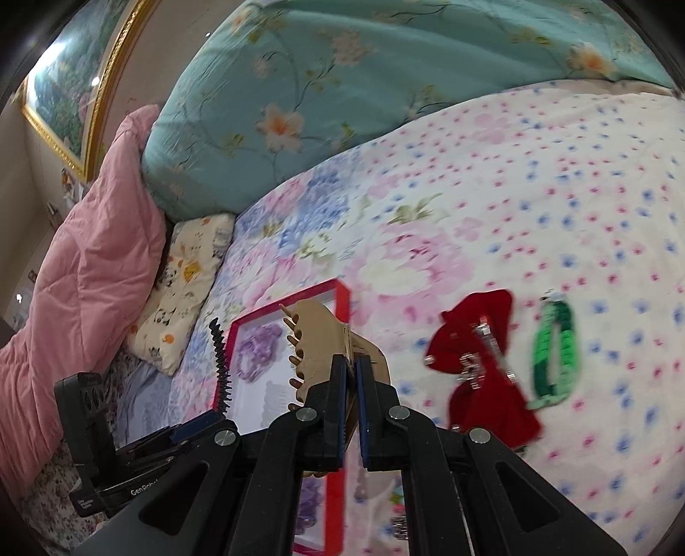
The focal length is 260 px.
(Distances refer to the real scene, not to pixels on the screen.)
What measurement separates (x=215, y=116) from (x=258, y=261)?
0.317m

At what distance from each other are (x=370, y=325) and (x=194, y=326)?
493 mm

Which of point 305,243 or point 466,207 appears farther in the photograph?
point 305,243

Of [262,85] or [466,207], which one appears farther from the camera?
[262,85]

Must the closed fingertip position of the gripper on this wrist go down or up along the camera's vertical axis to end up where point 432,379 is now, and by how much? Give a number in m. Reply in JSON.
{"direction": "down", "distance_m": 0.036}

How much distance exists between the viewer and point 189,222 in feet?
2.163

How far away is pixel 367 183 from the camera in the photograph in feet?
1.267

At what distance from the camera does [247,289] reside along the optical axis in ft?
1.541

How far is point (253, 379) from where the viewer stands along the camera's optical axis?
0.331m

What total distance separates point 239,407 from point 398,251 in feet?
0.965

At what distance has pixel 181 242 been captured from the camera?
2.118 ft

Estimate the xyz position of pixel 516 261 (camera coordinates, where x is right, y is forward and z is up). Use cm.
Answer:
(15.4, 20.4, 2.8)

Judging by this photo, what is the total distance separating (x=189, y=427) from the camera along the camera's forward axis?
0.197m

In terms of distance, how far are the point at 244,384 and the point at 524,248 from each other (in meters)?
0.380

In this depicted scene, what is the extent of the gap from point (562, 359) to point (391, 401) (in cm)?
13.6

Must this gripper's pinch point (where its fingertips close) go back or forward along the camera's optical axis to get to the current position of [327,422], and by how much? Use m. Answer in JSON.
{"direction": "back", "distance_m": 0.053}

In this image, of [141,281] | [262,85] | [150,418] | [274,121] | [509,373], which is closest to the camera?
[509,373]

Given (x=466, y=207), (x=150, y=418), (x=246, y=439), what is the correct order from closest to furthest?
(x=246, y=439) < (x=466, y=207) < (x=150, y=418)

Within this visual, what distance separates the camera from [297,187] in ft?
1.515

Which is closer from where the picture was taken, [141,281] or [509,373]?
[509,373]

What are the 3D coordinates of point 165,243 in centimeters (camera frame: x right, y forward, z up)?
(-57.7, 67.9, 15.8)

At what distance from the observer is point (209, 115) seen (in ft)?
1.240

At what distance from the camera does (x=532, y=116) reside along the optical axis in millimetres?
236

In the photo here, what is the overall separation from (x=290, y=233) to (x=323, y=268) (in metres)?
0.144

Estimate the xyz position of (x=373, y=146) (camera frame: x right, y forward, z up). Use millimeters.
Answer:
(42, 375, 237)

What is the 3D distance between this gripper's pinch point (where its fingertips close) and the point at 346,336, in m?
0.018

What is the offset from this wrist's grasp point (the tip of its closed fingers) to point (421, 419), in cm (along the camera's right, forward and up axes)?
(2.2, -5.5, -0.4)
